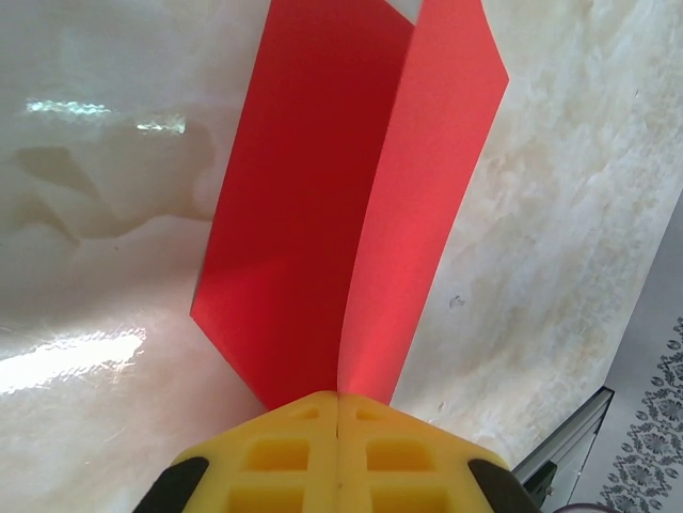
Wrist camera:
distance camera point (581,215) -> 29 centimeters
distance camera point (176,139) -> 10 centimeters
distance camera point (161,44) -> 9 centimeters
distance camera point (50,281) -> 9 centimeters
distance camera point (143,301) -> 11 centimeters
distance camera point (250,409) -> 14 centimeters
